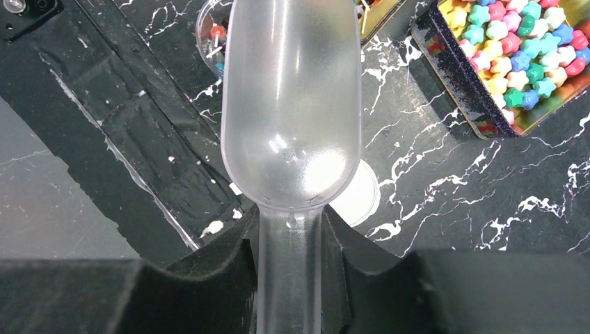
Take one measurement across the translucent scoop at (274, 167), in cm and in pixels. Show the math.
Real size ≈ 5.3 cm
Edges: (226, 167), (356, 167)
Size in pixels = 356 - 226 = 130 px
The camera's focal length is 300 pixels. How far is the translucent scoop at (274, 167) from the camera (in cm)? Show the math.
Depth = focal length * real size / size in pixels = 300 * 5.3 / 130 = 12.2 cm
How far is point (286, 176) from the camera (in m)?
0.117
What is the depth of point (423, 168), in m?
0.365
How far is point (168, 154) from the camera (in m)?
0.335
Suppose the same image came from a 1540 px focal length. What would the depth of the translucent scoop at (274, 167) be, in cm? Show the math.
Depth = focal length * real size / size in pixels = 1540 * 5.3 / 130 = 62.8 cm
